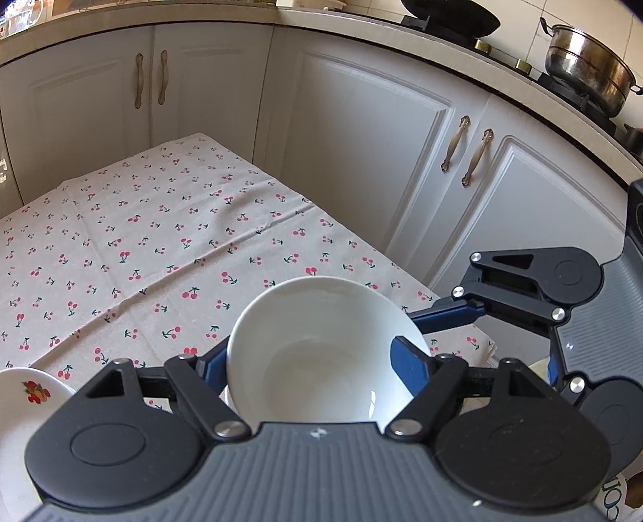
closer to camera: the plain white ceramic bowl seen at (321, 345) or the cherry-patterned beige tablecloth seen at (132, 241)?

The plain white ceramic bowl.

distance from camera to the spot at pixel (238, 402), in centimeters?

12.0 centimeters.

Is it the spot at pixel (396, 224) or the spot at pixel (261, 304) that's farther from the camera?

The spot at pixel (396, 224).

